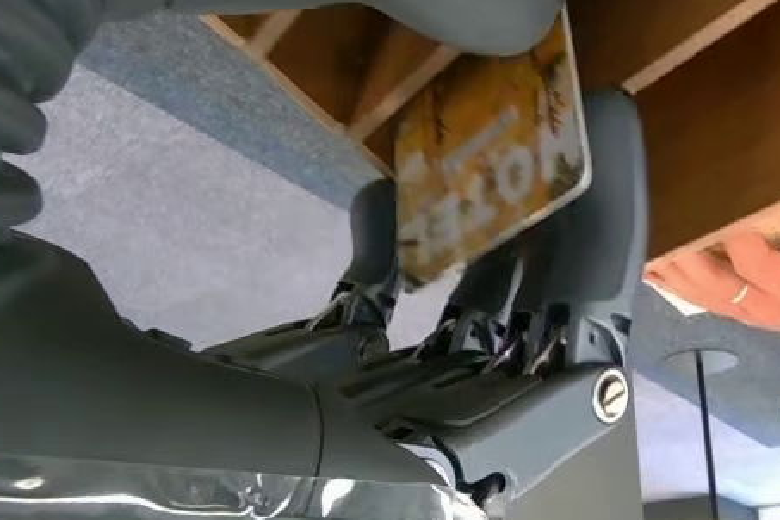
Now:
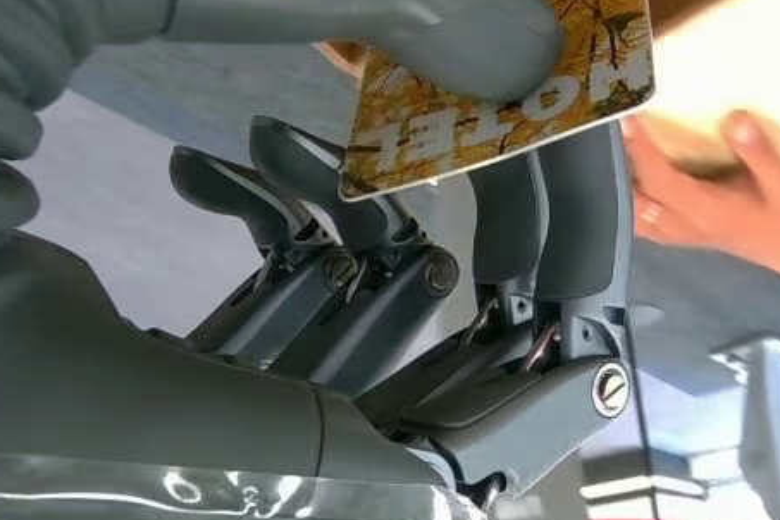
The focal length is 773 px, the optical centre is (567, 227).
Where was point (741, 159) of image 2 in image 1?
out of view
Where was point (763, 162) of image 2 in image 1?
out of view
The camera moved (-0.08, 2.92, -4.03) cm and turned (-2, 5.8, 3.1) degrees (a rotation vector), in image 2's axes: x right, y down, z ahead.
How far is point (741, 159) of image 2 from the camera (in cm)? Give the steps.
Same point in image 1: out of view, so can't triangulate
Depth by eye ≈ 48.2 cm
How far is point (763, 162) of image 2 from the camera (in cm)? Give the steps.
Same point in image 1: out of view, so can't triangulate
Depth by eye ≈ 46.1 cm
